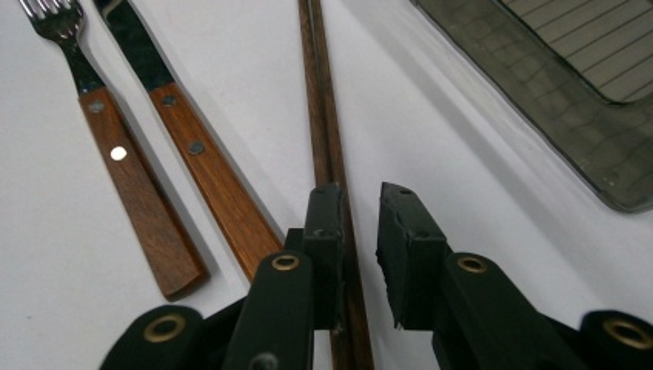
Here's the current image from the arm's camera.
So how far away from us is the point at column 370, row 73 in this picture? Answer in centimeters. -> 15.6 cm
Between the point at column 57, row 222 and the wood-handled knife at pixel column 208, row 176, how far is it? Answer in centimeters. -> 6.1 cm
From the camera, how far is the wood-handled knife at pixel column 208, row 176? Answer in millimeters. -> 126 mm
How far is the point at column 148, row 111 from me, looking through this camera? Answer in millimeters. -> 147 mm
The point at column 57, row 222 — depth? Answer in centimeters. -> 12.7 cm
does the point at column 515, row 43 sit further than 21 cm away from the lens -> no
